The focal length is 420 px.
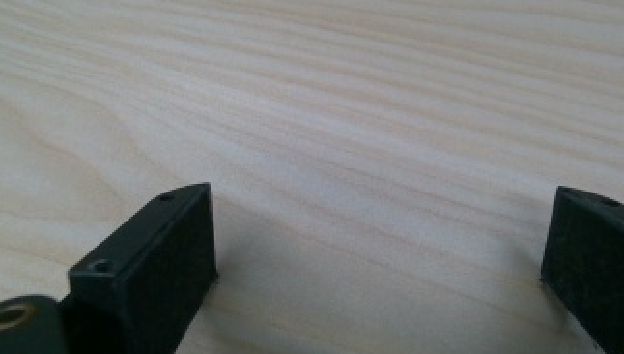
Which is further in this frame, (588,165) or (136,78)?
(136,78)

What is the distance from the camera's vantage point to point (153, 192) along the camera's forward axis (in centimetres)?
11.5

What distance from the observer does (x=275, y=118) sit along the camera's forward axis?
125 mm

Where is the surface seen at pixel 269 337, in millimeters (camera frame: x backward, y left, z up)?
(-95, 9, -36)

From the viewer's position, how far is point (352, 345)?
0.09m

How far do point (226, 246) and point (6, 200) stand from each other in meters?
0.06

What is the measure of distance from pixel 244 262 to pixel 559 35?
12.5cm

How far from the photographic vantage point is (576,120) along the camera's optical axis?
119 mm

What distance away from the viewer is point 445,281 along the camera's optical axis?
0.10 meters

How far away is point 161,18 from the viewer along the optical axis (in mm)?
148

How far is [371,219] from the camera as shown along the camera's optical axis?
0.353ft

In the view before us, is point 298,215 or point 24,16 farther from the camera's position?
point 24,16

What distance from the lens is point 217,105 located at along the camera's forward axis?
128 millimetres

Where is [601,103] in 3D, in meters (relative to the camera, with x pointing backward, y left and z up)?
(-0.121, -0.088, 0.022)

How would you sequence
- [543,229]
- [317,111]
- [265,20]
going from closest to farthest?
[543,229], [317,111], [265,20]

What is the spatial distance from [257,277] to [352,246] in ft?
0.08

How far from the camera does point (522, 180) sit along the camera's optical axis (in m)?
0.11

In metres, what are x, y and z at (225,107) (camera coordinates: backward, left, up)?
(-0.128, 0.026, 0.021)

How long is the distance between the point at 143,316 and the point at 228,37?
0.10 meters

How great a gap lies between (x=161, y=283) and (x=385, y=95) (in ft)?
0.28

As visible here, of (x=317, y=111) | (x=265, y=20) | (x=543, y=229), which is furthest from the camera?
(x=265, y=20)

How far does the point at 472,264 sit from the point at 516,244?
0.042 feet

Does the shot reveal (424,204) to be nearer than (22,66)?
Yes
